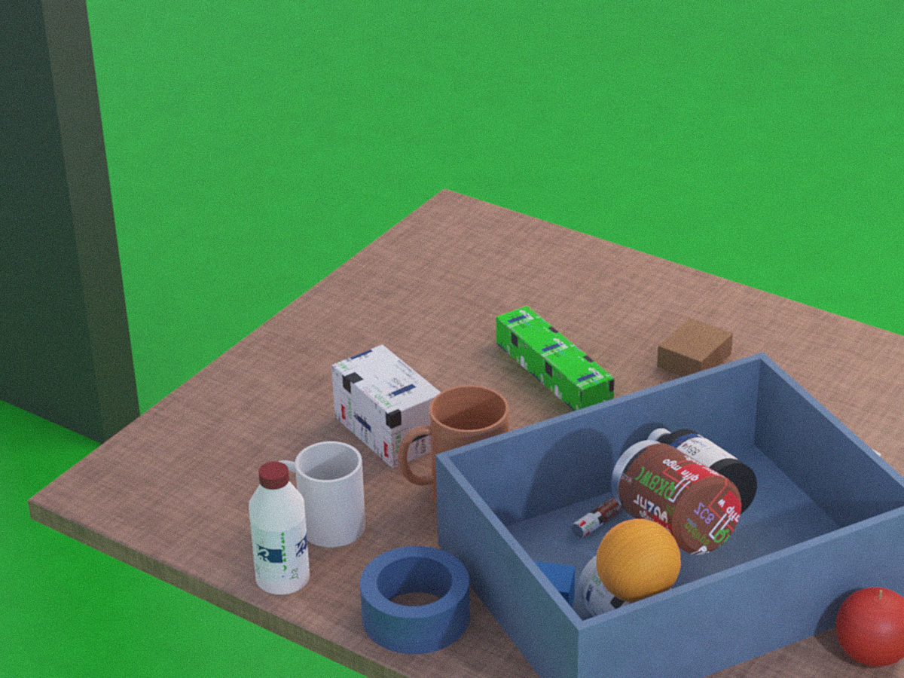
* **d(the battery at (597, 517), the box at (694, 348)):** 1.1 ft
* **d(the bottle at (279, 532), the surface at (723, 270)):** 7.2 ft
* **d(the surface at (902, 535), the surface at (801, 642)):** 0.5 ft
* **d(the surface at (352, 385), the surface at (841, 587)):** 2.0 ft
